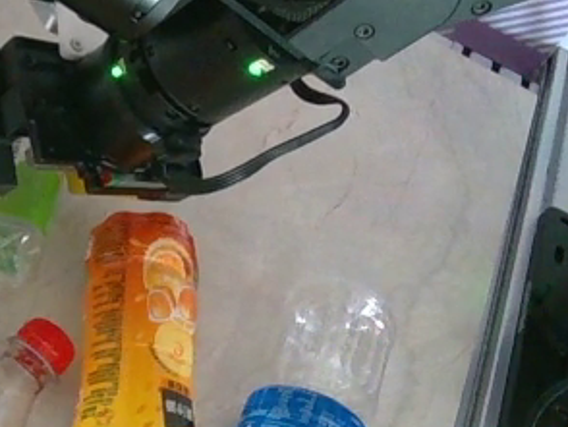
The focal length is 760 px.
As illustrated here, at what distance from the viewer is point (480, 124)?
0.637m

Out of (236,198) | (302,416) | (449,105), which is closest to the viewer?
(302,416)

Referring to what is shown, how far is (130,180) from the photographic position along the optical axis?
13.74 inches

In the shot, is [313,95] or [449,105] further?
[449,105]

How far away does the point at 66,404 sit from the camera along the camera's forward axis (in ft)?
1.268

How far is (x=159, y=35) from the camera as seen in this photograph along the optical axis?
0.284 m

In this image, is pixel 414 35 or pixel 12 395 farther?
pixel 12 395

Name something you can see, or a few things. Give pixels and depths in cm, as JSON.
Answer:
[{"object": "orange bottle", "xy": [134, 368], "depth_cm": 35.0}]

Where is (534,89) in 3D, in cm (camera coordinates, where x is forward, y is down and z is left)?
(72.2, -11.3, -22.4)

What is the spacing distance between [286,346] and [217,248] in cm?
7.5

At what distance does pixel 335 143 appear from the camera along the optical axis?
0.564 metres

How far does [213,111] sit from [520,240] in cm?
34.2

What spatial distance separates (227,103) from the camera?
29.5 centimetres

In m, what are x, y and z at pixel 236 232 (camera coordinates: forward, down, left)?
(0.489, 0.012, 0.031)

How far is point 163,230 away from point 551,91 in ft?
1.441

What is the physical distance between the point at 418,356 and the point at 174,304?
18.0cm

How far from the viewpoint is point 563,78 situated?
2.350 feet

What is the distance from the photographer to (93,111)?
0.316 metres
